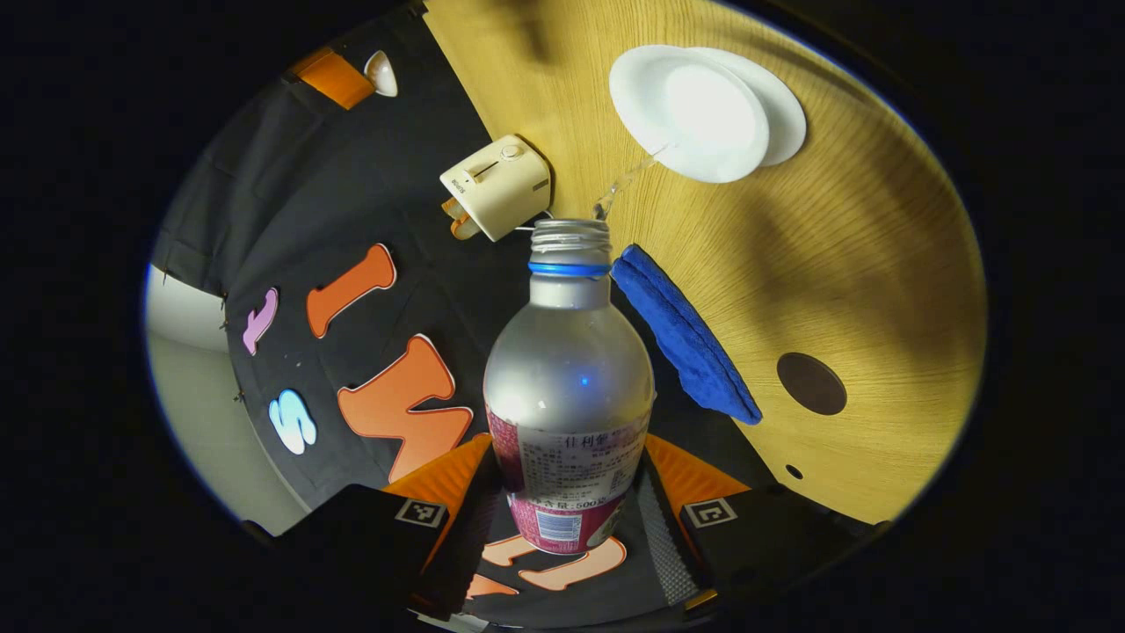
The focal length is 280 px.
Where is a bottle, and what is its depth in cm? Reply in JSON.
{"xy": [568, 372], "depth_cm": 7.7}
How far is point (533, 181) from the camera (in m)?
0.353
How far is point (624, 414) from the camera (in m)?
0.080
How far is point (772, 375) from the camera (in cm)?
23.2
